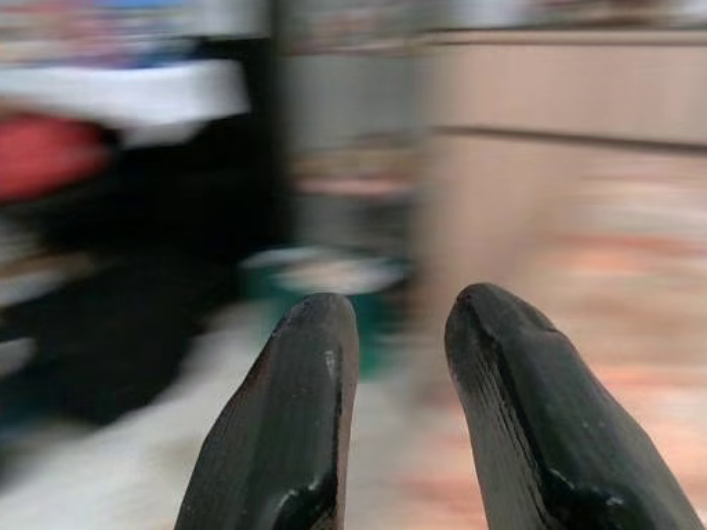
How far are the surface at column 674, row 414 and the surface at column 294, row 360 from each other?
[A] 29.3 cm
[B] 41.6 cm
[A]

Roughly how far is the surface at column 692, row 108 from the surface at column 532, row 309 in the actual scene?
[A] 98.0 cm
[B] 29.5 cm
[C] 44.0 cm
[D] 65.6 cm
[A]

Next, the distance between the surface at column 486, row 442 and the surface at column 653, row 173.
[A] 167.3 cm
[B] 83.3 cm
[B]

What's the z-distance of the surface at column 294, row 360 from the camera?
[A] 13.7 cm
[B] 7.2 cm
[C] 3.7 cm
[B]

Depth reading at the surface at column 486, row 442?
[A] 4.1 cm
[B] 15.2 cm
[C] 29.2 cm
[D] 7.9 cm
[D]

Compute the depth difference, the surface at column 674, row 414 minus the surface at column 532, row 309.
[A] 20.8 cm
[B] 43.0 cm
[A]

Please tell me whether the surface at column 479, row 423 or the surface at column 692, row 108 is farther from the camera.
[A] the surface at column 692, row 108
[B] the surface at column 479, row 423
[A]

